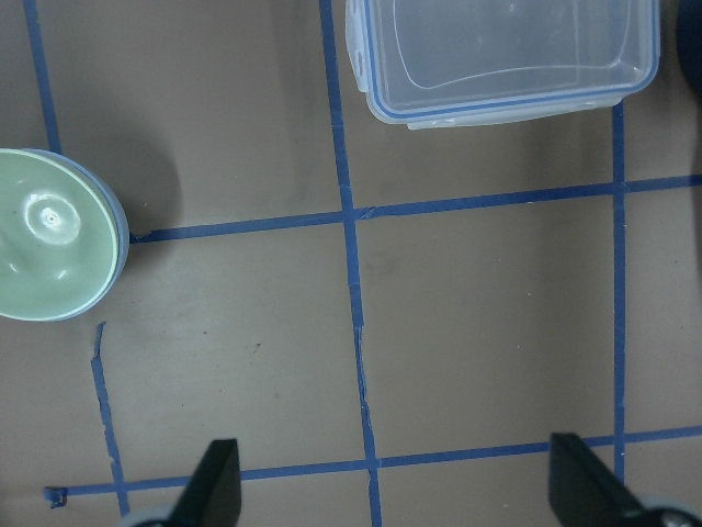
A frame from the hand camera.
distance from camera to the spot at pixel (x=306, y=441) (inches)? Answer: The spot at pixel (x=306, y=441) sits about 19.4 in away.
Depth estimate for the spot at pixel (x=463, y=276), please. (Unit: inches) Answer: Estimated at 18.1 in.
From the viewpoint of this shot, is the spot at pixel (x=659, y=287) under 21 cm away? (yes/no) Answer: No
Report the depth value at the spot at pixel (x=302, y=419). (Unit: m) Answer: It's 0.488 m away.
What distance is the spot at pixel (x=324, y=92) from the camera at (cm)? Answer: The camera is 43.2 cm from the spot at pixel (x=324, y=92).
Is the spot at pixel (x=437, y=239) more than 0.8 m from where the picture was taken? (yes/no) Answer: No
